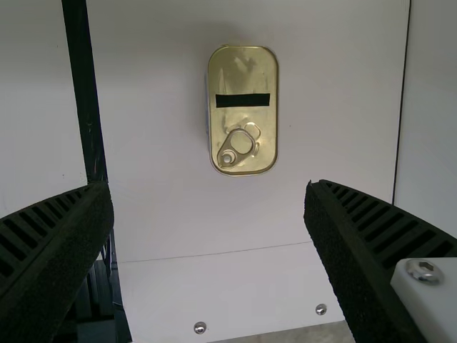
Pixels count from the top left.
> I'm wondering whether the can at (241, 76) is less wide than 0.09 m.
yep
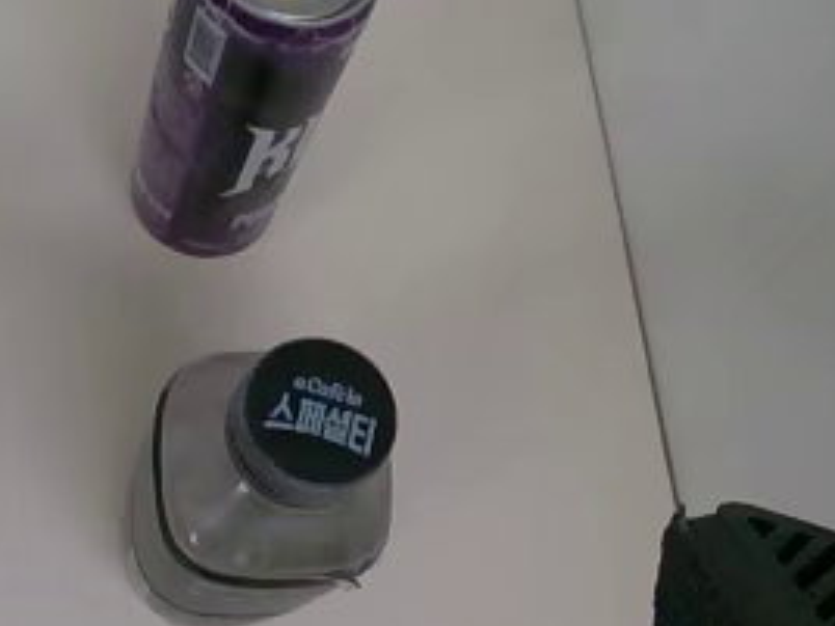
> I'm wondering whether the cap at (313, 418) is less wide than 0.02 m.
nope
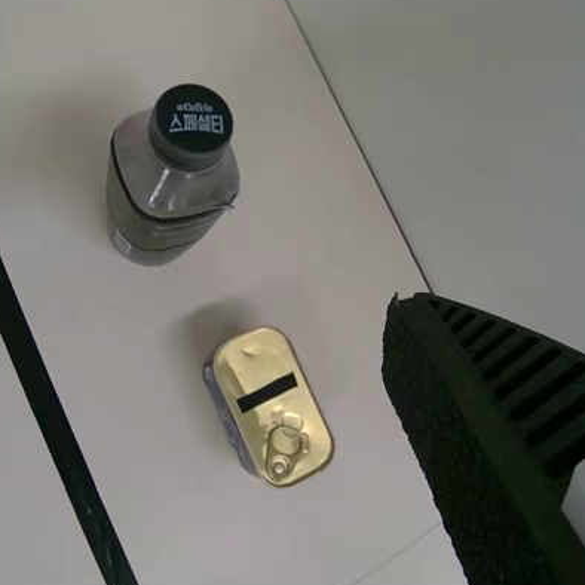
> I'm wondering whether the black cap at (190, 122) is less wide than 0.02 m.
nope
